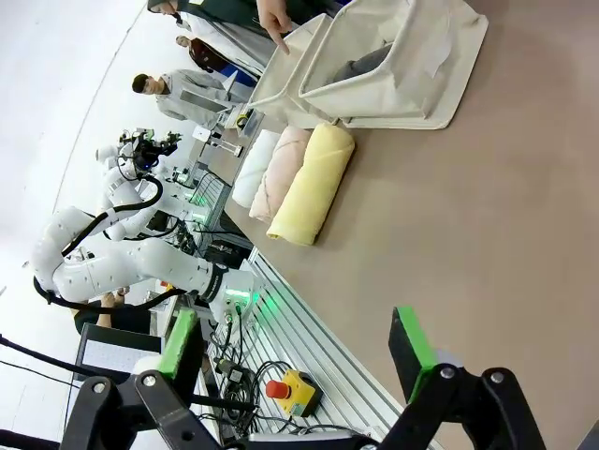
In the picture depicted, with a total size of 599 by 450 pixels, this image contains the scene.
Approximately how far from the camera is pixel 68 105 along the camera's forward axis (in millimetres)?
3996

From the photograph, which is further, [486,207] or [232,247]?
[232,247]

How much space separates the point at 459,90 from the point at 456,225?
0.19 metres

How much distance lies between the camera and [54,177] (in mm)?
4056

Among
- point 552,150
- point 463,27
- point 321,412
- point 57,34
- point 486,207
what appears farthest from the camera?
point 57,34

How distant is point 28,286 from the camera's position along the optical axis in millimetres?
3520

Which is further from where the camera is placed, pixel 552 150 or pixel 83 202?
pixel 83 202

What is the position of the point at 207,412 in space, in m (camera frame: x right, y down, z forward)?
(-0.309, 0.597, 0.985)

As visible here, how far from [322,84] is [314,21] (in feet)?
0.70

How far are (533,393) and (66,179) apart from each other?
5439mm

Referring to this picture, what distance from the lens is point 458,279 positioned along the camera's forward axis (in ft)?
1.09

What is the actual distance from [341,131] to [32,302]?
485.3 cm

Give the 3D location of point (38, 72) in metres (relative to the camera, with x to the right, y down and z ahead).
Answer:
(-3.974, -2.396, 3.624)

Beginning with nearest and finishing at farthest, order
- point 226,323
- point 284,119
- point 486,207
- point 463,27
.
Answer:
point 486,207 < point 463,27 < point 284,119 < point 226,323

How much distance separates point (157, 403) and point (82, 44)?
5.81 m

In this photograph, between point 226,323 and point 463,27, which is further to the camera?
point 226,323

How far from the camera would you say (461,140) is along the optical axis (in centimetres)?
38.6

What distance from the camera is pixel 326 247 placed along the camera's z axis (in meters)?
0.56

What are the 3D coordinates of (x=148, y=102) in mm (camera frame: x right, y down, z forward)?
(-2321, -1948, 4572)

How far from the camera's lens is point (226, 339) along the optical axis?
1.07 metres

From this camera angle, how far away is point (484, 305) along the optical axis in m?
0.29

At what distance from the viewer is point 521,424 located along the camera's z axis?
6.7cm

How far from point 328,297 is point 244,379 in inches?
21.58
